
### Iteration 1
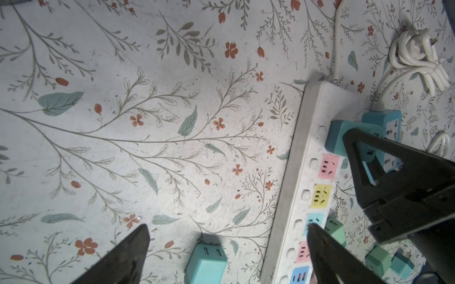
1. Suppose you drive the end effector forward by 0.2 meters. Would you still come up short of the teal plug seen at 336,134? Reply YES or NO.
NO
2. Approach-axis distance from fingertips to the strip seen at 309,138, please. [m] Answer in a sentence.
The forward offset of the strip seen at 309,138 from the gripper's fingertips along the tool axis is 0.124 meters.

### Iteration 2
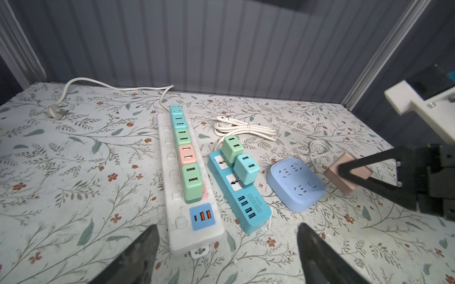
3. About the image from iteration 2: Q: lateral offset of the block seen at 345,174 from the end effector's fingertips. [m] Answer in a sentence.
Seen from the wrist camera, the block seen at 345,174 is offset from the fingertips by 0.167 meters to the right.
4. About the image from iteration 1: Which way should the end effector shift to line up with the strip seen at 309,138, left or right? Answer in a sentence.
With the gripper as reference, the strip seen at 309,138 sits to the right.
